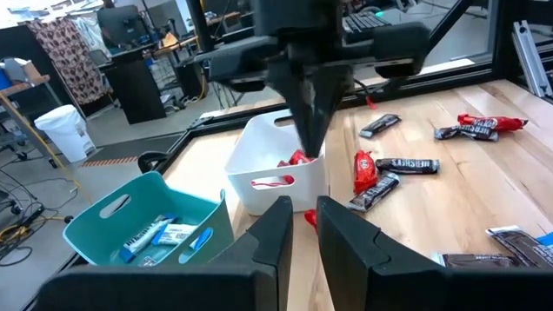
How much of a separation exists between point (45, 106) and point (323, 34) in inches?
182.64

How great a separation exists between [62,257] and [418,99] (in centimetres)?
236.3

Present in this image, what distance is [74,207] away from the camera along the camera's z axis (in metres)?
2.510

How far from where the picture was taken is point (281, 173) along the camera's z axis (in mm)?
354

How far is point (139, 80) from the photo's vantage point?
3819 millimetres

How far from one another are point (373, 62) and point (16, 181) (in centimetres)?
447.2

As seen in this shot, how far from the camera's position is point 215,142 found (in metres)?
0.682

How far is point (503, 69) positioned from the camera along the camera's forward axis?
55.3 cm

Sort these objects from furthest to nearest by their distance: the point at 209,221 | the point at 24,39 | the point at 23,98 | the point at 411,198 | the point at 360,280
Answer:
the point at 24,39 > the point at 23,98 > the point at 411,198 > the point at 209,221 > the point at 360,280

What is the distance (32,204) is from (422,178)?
349.0 centimetres

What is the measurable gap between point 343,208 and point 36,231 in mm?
3067

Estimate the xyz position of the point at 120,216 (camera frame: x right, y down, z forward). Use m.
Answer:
(-0.233, 0.091, 0.418)

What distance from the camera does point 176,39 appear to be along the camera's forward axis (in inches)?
181.07

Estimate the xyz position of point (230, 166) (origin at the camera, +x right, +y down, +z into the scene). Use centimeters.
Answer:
(-6.5, 1.5, 40.1)

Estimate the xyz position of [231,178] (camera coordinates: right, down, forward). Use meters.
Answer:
(-0.059, 0.030, 0.374)

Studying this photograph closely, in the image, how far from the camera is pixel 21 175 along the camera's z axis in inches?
138.95

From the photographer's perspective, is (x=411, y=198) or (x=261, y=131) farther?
(x=261, y=131)

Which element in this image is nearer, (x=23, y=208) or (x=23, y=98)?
(x=23, y=208)

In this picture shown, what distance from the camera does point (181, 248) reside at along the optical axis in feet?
0.908

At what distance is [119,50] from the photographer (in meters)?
3.726

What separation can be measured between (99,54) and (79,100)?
91.3cm

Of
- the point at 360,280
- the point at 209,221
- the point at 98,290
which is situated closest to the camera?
the point at 98,290
